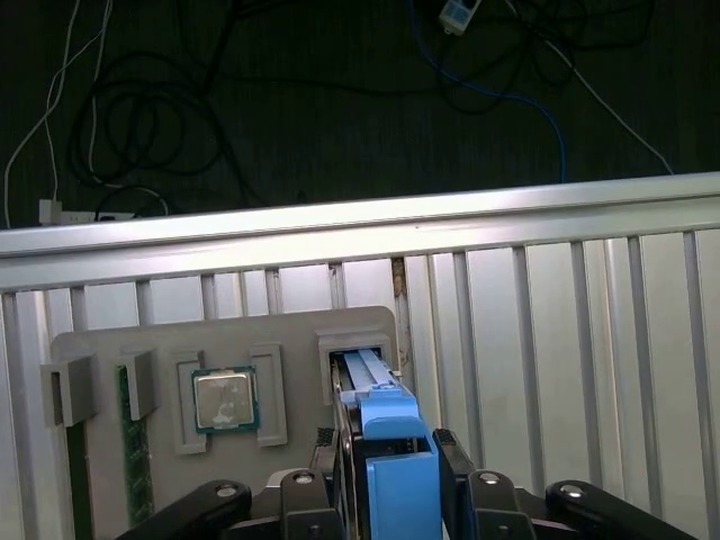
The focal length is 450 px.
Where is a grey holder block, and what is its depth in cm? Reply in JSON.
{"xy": [69, 399], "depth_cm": 24.0}
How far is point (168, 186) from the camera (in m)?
1.089
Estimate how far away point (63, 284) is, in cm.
27.0
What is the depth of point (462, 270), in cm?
28.9
